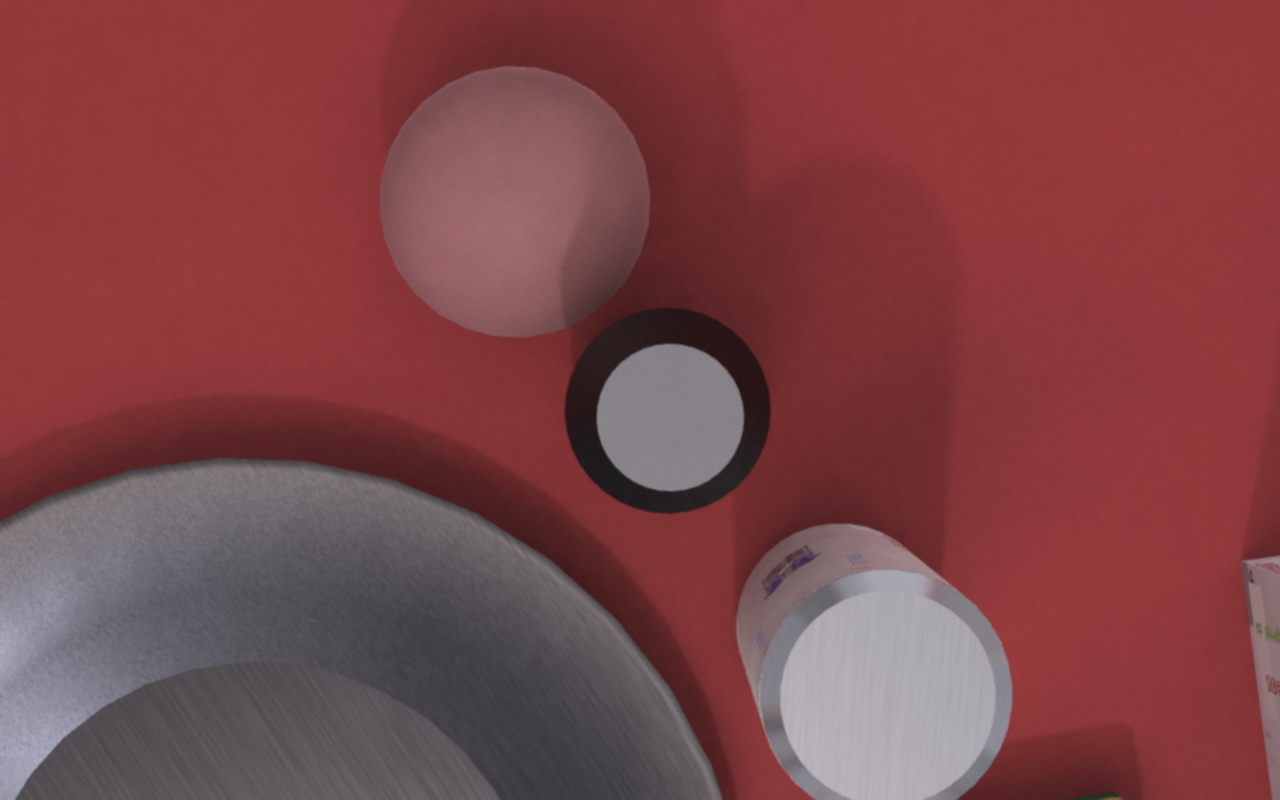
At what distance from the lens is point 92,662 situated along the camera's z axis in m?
0.652

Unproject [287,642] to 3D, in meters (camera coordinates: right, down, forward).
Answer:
(-0.091, 0.063, 0.654)

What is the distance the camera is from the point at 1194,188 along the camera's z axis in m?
0.657

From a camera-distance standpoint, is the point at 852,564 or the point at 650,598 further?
the point at 650,598

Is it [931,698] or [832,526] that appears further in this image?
[832,526]

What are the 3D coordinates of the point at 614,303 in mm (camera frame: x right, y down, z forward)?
(-7, -25, 658)

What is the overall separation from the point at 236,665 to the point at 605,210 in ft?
0.525

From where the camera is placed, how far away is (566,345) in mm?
658

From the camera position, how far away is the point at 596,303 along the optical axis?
61.5 cm

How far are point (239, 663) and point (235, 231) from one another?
0.369 feet

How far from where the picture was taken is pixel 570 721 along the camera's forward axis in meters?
0.647

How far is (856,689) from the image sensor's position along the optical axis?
526 mm

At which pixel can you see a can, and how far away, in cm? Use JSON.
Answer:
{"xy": [871, 669], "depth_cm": 52.6}

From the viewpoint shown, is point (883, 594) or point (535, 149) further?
point (535, 149)

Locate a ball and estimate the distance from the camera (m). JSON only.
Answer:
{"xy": [515, 201], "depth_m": 0.590}

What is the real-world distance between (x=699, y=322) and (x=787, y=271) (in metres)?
0.110

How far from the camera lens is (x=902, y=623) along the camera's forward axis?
52.5 centimetres

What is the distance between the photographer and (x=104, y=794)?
65.7 cm

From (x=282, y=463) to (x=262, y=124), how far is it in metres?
0.090
